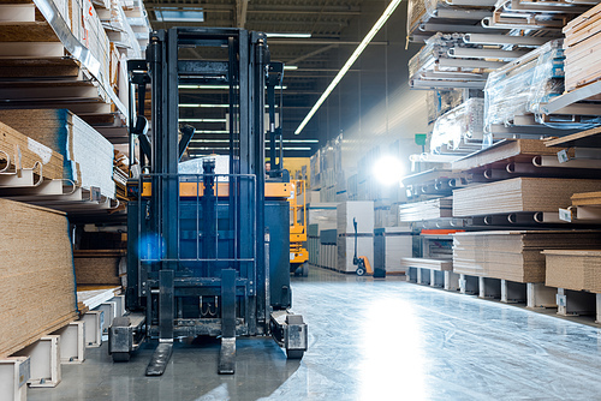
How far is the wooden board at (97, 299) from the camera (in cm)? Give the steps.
Endpoints: (77, 299), (123, 299)
Actual size ≈ 36.9 cm
Size in pixels = 123 - 77 = 46 px
Focal length ≈ 580 px
Depth = focal length × actual size / size in pixels = 580 × 36.9 / 46 = 465.3 cm
